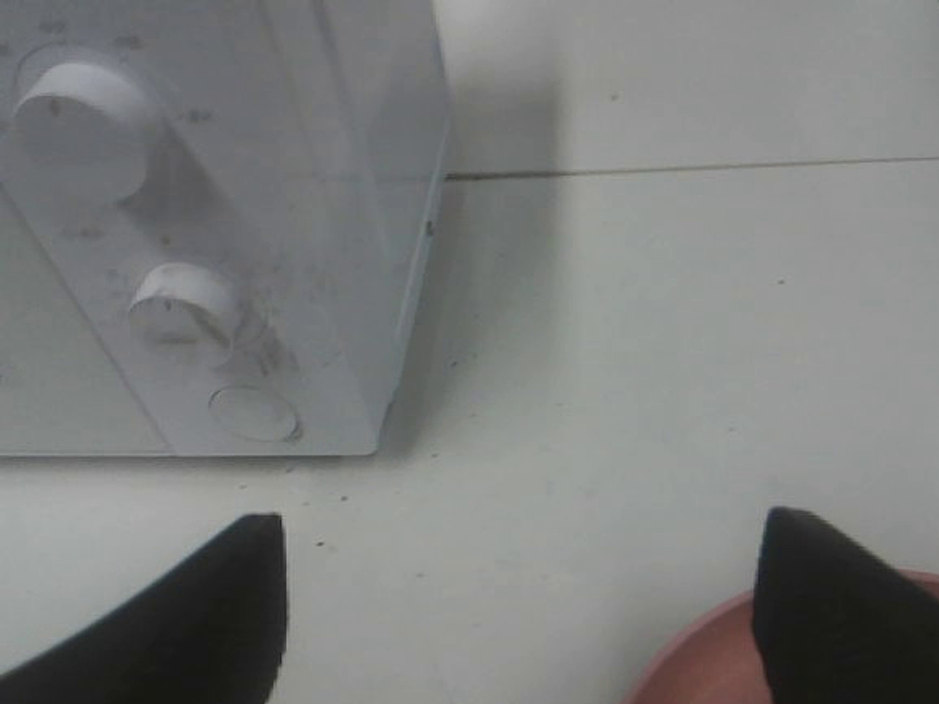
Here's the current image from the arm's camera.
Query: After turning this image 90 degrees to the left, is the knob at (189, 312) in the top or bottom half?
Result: bottom
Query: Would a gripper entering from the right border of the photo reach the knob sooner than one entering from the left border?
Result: no
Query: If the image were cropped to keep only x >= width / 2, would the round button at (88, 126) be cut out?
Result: yes
